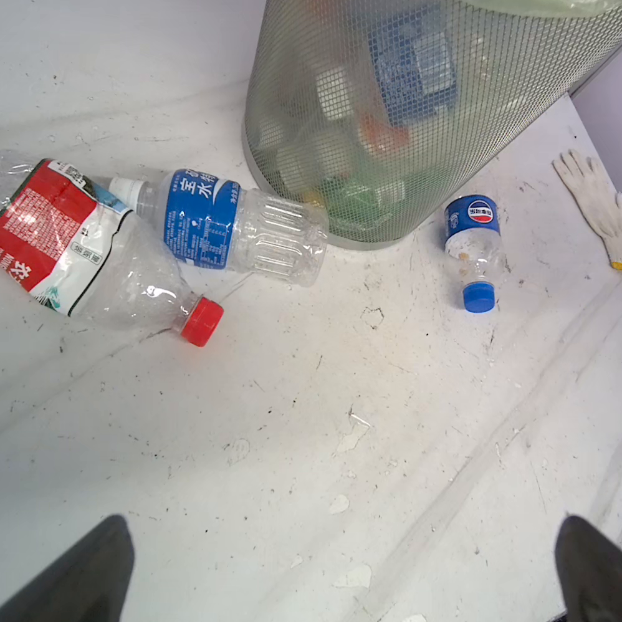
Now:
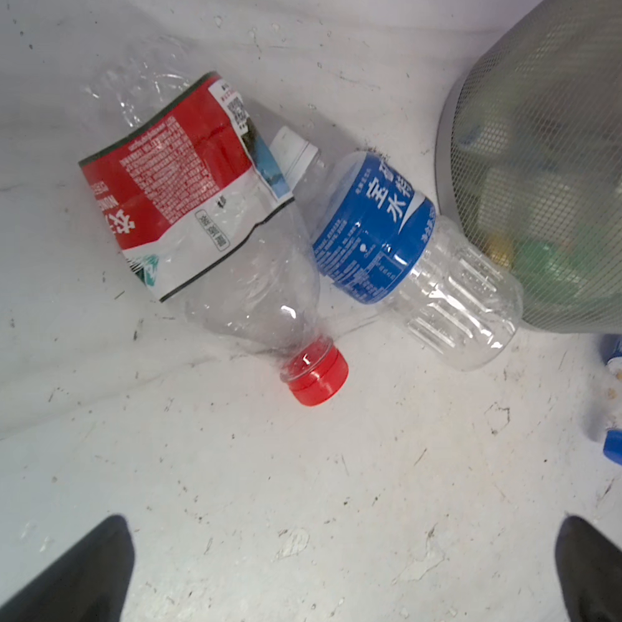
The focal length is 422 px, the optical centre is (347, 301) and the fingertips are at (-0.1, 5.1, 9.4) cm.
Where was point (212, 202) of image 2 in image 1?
[78, 235]
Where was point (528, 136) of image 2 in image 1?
[289, 120]
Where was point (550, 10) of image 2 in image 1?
[261, 42]
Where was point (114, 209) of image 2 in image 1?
[12, 263]
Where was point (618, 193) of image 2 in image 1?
[330, 120]
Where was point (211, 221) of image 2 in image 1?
[83, 247]
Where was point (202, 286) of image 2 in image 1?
[95, 294]
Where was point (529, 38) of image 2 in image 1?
[259, 63]
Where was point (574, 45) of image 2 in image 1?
[275, 53]
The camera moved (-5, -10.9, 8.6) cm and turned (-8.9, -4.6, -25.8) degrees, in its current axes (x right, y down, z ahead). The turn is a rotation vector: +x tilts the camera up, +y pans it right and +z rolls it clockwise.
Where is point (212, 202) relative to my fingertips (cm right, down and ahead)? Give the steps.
Same point in image 1: (78, 235)
Lens distortion: small
Without the rotation = (78, 235) rotated by (8.9, 4.6, 25.8) degrees = (178, 65)
Shift in y = 65 - 202 = -137 px
Pixels from centre = 65 - 301 = -236 px
Depth = (focal length * move down - pixels from centre * move ahead) / shift = (422 * (-10.9) - (-236) * 8.6) / (-137) = (-4599.8 - (-2029.6)) / (-137) = -2570.2 / (-137) = 18.8 cm
Right of the camera ≈ -6.0 cm
Down from the camera ≈ -4.1 cm
From the fingertips = (right, down, depth) - fingertips = (-6.0, -4.1, 18.8) - (-0.1, 5.1, 9.4) = (-5.9, -9.2, 9.4) cm
Between the fingers? no
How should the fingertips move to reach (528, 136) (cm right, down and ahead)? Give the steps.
Same point in image 1: (289, 120)
Lens distortion: small, but non-square pixels can throw off triangulation
Depth by eye ≈ 23.0 cm
Right of the camera ≈ 9.9 cm
Down from the camera ≈ -8.5 cm
From the fingertips = (right, down, depth) - fingertips = (9.9, -8.5, 23.0) - (-0.1, 5.1, 9.4) = (10.0, -13.6, 13.6) cm
Between the fingers? no
